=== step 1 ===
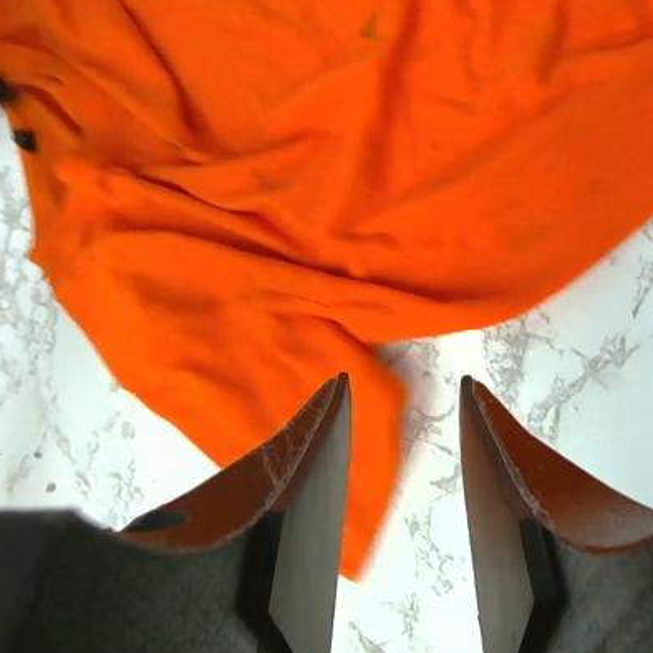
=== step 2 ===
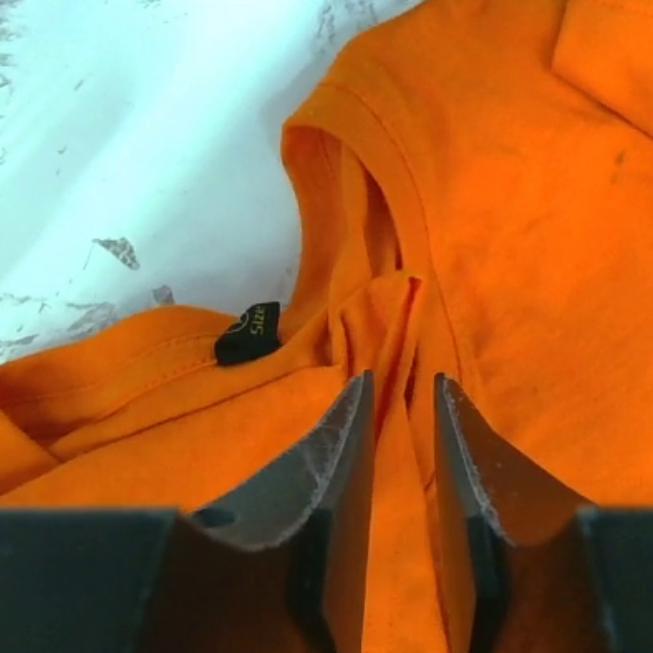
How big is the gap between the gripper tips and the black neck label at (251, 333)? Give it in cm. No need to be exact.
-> 5 centimetres
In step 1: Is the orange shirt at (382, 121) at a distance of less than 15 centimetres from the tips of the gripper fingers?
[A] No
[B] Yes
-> [A]
